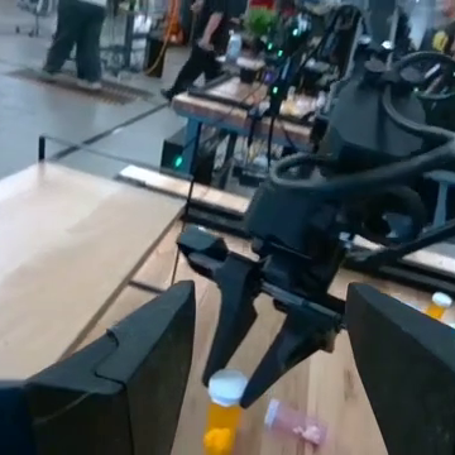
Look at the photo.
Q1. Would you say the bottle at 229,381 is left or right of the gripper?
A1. left

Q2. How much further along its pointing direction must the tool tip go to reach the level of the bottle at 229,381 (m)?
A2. 0.144 m

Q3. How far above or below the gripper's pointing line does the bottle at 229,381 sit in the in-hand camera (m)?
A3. 0.147 m down

